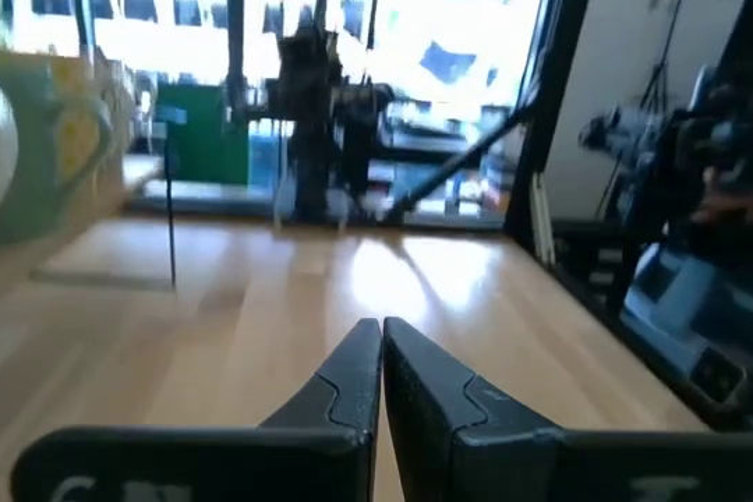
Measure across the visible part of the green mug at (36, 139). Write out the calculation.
True span ≈ 9.6 cm
Edge pixels: (23, 66), (54, 228)
Apparent span = √((54 - 23)² + (228 - 66)²) = 165 px
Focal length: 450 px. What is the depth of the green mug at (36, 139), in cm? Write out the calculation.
Distance from the camera = focal length · true span / apparent span = 450 · 9.6 / 165 = 26.2 cm
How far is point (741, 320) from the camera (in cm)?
119.5
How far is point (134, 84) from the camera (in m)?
0.34
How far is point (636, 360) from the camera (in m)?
0.47
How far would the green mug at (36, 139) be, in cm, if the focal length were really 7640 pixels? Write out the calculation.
Distance from the camera = focal length · true span / apparent span = 7640 · 9.6 / 165 = 444.5 cm
